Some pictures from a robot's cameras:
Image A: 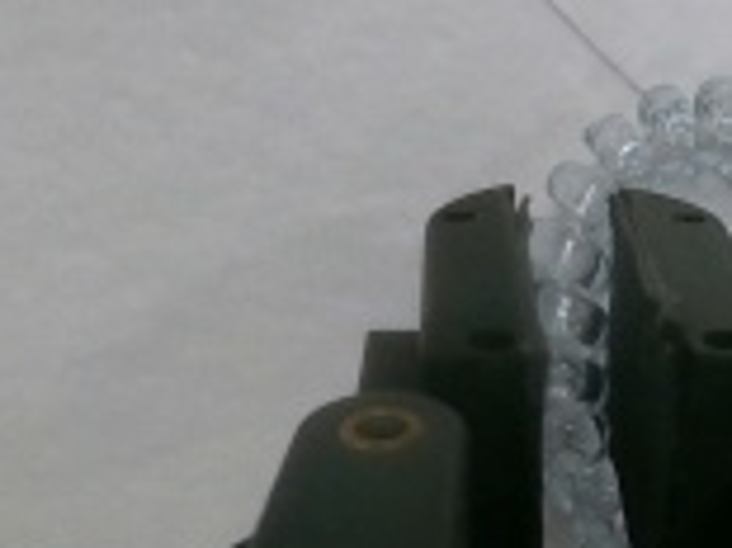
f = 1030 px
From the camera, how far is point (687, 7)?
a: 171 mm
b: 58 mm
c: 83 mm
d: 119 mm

d

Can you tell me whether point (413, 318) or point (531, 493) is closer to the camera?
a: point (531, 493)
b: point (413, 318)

a

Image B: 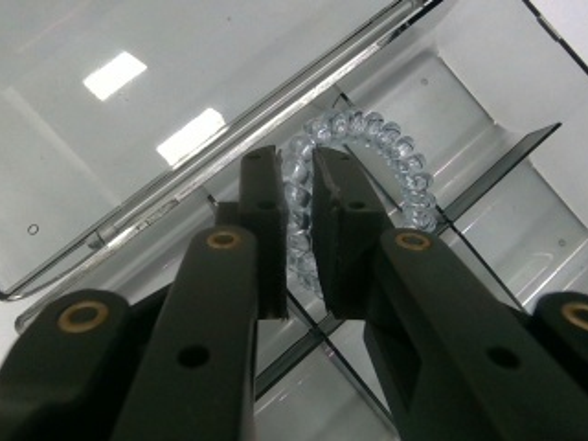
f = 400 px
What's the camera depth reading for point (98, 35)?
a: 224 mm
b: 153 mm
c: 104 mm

b

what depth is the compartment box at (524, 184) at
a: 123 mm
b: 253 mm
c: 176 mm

c

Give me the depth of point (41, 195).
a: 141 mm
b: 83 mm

a

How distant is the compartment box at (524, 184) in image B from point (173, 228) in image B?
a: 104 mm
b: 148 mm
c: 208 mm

b

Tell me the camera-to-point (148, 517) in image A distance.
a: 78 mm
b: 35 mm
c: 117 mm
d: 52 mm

c

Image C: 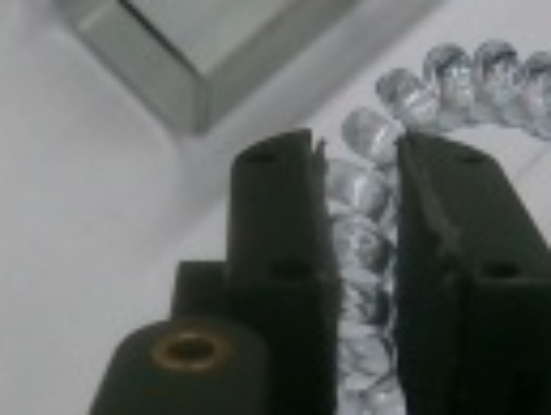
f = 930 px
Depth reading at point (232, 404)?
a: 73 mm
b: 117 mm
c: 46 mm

a

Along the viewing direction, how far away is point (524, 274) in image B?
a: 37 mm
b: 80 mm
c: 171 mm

c

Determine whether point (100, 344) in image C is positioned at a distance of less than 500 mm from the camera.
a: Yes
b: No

a

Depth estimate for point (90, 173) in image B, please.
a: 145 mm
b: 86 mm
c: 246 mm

a

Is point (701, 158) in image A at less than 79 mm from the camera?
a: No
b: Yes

a

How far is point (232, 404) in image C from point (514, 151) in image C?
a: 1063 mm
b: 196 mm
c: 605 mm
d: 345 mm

b

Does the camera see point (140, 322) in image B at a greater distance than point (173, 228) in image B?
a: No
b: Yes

a

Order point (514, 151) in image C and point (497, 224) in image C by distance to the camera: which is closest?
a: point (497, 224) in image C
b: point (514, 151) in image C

a

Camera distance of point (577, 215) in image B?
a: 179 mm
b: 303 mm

a

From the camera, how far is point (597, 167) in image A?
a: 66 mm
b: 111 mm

b

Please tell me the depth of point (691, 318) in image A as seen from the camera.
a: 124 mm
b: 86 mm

b

